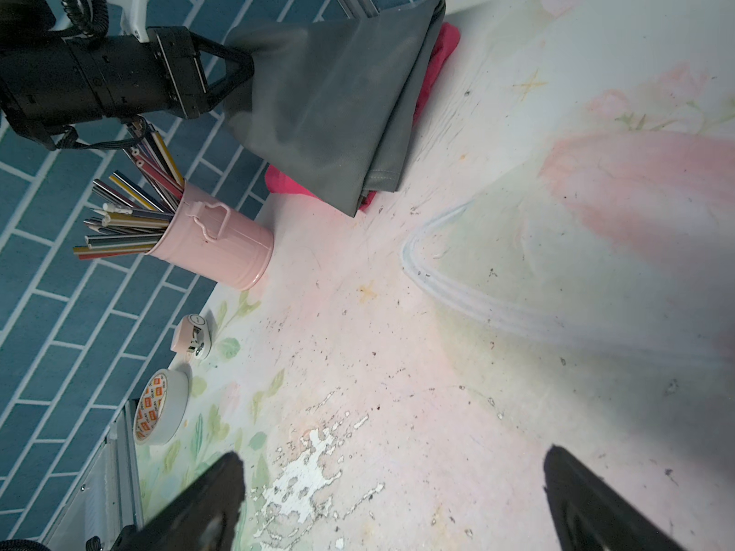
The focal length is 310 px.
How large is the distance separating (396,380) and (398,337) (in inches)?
1.27

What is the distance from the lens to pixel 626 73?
213 mm

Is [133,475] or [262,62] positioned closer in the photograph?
[262,62]

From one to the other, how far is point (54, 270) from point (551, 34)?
0.625 meters

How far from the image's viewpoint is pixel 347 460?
242 mm

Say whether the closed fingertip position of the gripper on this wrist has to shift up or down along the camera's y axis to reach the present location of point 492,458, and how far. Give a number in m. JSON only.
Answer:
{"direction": "down", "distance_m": 0.050}

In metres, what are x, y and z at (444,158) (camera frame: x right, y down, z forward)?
(0.074, -0.103, 0.292)

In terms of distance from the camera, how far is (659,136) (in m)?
0.185

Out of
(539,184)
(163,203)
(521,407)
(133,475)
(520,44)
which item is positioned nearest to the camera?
(521,407)

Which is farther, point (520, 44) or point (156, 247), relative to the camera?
point (156, 247)

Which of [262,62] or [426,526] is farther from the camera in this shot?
[262,62]

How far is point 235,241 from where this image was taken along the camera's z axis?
391 mm

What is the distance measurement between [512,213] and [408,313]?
10.9 cm

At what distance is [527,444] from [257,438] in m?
0.256

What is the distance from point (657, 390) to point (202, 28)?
575mm

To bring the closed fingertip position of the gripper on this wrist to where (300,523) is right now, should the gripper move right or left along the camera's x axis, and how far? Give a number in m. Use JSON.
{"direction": "left", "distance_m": 0.060}

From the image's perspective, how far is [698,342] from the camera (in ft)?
0.461

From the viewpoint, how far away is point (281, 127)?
0.347 metres

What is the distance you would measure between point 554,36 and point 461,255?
7.85 inches

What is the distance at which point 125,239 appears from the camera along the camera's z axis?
0.323 meters

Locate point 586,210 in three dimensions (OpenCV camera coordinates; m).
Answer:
(0.145, -0.040, 0.196)

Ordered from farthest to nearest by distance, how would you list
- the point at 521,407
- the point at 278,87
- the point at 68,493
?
the point at 68,493, the point at 278,87, the point at 521,407

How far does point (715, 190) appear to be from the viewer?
0.518 feet

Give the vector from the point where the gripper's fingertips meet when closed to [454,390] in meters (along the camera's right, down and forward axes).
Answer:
(0.055, 0.021, 0.116)

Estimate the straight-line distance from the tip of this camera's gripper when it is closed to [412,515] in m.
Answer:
0.142

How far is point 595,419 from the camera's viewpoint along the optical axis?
155 millimetres

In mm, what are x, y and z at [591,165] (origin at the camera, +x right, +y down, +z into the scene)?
(154, -71, 205)
